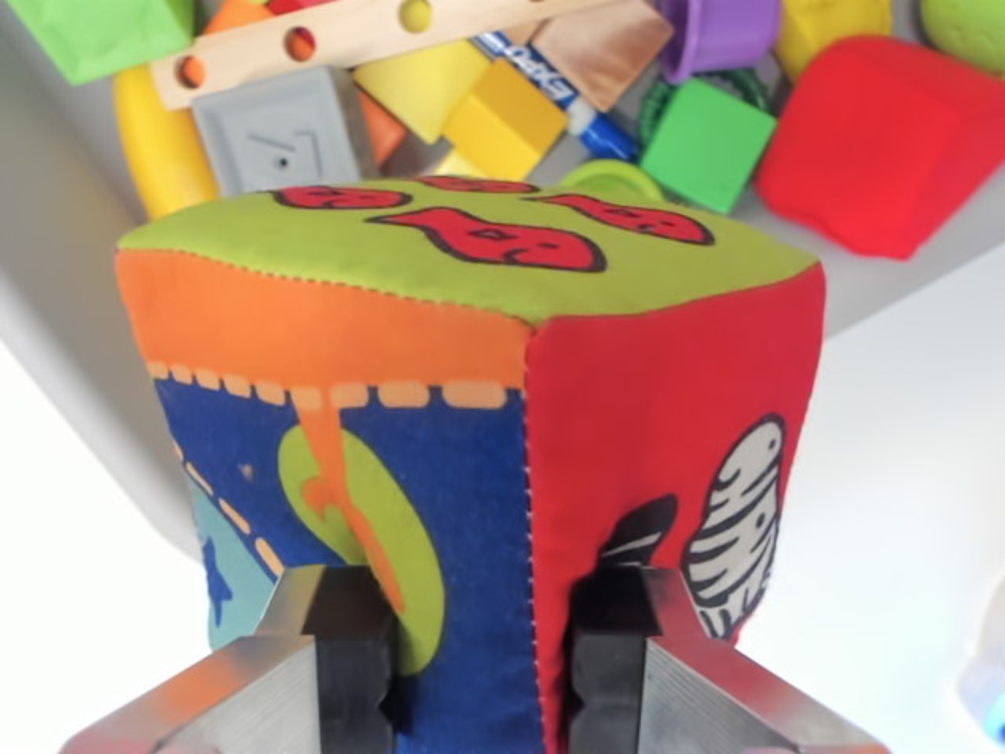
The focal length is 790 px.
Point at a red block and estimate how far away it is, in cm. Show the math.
Position in the image: (888, 137)
Endpoints: (840, 242), (934, 53)
Size in pixels = √((934 - 840)² + (242 - 53)²) = 211 px
Actual size ≈ 8.6 cm
Depth = focal length × actual size / size in pixels = 790 × 8.6 / 211 = 32.2 cm
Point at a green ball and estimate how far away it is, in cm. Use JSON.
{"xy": [964, 30], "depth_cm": 33.3}
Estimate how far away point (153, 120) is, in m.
0.341
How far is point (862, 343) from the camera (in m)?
0.417
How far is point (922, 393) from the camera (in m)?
0.427
